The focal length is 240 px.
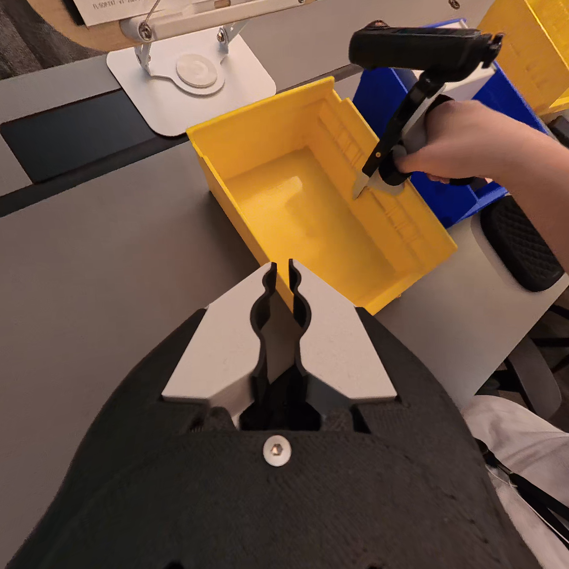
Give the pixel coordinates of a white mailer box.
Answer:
(468, 83)

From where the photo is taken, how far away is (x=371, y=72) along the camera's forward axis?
1.221 feet

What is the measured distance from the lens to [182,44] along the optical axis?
388 mm

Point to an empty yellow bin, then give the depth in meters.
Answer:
(323, 234), 0.378 meters

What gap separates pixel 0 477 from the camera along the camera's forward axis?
245 mm

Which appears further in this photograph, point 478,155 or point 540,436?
point 540,436

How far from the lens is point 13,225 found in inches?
11.50

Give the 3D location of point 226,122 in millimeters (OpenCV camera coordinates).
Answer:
(-67, -186, 274)

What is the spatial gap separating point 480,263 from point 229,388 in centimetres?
52.8

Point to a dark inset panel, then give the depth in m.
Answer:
(77, 138), 0.329 m

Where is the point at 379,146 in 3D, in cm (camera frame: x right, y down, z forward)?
(10.7, -15.5, 26.9)

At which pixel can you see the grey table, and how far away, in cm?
(108, 261), 30.7 cm

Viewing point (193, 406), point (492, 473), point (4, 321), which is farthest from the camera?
point (492, 473)

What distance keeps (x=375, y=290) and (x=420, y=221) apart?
0.116 meters

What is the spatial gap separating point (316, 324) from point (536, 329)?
1.883 metres

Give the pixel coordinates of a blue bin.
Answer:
[385, 101]

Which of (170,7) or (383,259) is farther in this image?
(383,259)

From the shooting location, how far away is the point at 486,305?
1.373 ft

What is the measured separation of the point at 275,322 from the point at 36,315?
0.284 m

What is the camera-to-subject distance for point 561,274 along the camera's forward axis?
0.448 metres

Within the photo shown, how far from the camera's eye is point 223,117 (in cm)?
26.8

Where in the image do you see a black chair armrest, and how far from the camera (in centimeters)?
(520, 243), 44.0 centimeters

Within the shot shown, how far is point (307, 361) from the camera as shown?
7.4 centimetres
